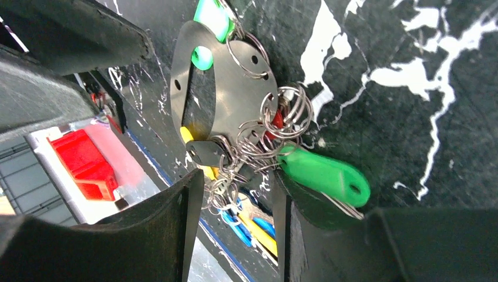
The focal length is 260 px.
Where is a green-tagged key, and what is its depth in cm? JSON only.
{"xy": [326, 174], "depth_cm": 11.8}
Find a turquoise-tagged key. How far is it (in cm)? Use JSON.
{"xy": [211, 16], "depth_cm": 12.5}
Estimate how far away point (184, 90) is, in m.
0.179
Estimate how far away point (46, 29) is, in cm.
12.5
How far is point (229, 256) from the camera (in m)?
0.284
